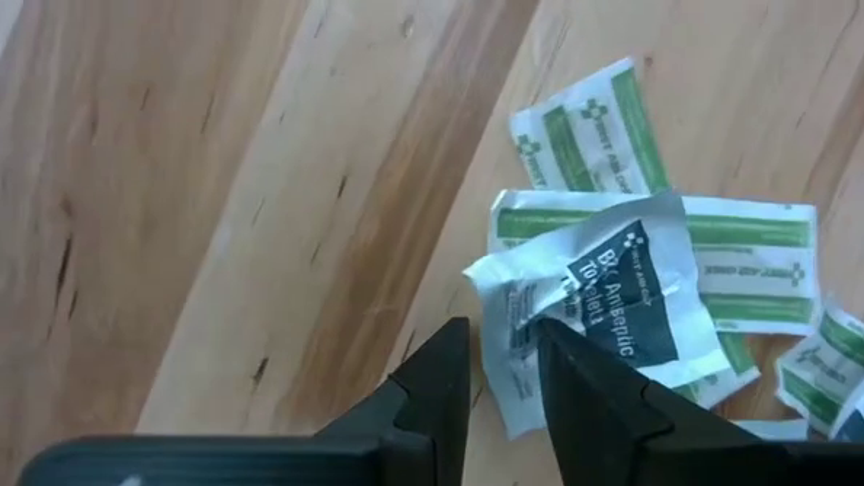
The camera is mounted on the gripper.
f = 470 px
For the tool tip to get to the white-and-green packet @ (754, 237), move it 6.1 centimetres to the right, 2.2 centimetres up and 1.6 centimetres forward.
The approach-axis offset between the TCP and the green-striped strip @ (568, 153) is 1.4 centimetres.
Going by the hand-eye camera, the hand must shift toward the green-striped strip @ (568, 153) up.
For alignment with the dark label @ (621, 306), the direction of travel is right.
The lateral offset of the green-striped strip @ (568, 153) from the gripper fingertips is 1.3 centimetres to the right.
